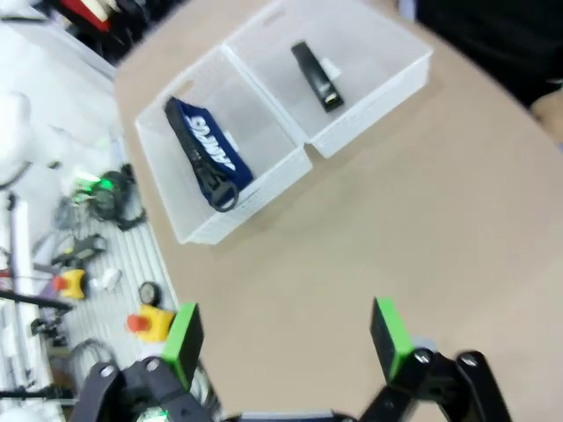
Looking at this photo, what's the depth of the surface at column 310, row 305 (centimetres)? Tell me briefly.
In this image, the depth of the surface at column 310, row 305 is roughly 39.7 cm.
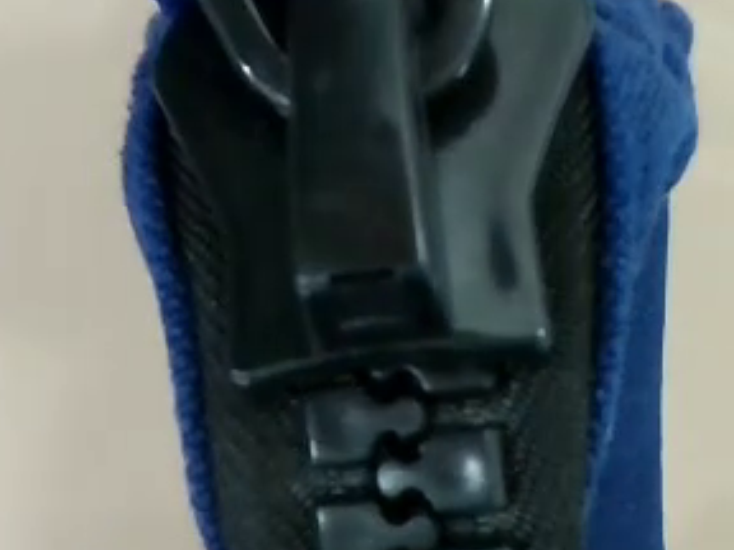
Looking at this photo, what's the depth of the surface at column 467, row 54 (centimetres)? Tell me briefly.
In this image, the depth of the surface at column 467, row 54 is roughly 6.7 cm.
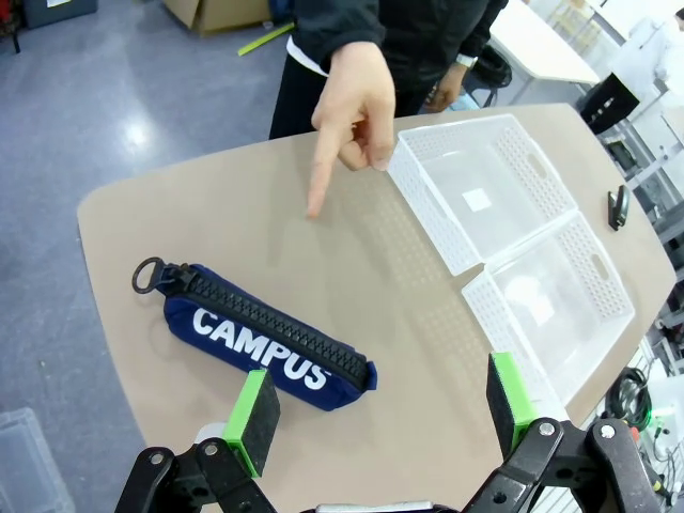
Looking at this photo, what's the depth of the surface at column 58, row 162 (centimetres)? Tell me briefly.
In this image, the depth of the surface at column 58, row 162 is roughly 133.7 cm.
